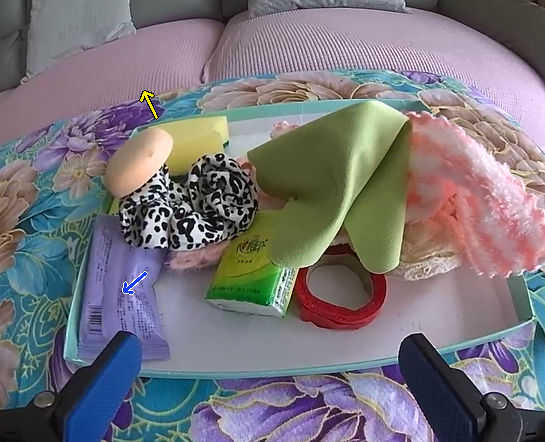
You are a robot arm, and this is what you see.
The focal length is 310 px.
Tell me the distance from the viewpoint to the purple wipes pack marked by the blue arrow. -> 168 millimetres
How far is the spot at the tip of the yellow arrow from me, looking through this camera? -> 443 millimetres
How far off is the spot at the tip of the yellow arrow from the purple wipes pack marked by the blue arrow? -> 392 millimetres
